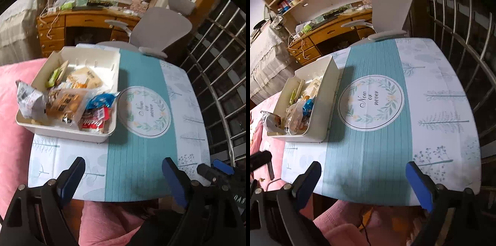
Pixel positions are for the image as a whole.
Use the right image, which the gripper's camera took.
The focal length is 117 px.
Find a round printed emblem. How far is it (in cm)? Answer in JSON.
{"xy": [370, 103], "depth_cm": 33.3}
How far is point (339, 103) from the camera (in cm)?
36.7
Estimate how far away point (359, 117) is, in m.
0.327
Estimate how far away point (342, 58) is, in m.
0.471
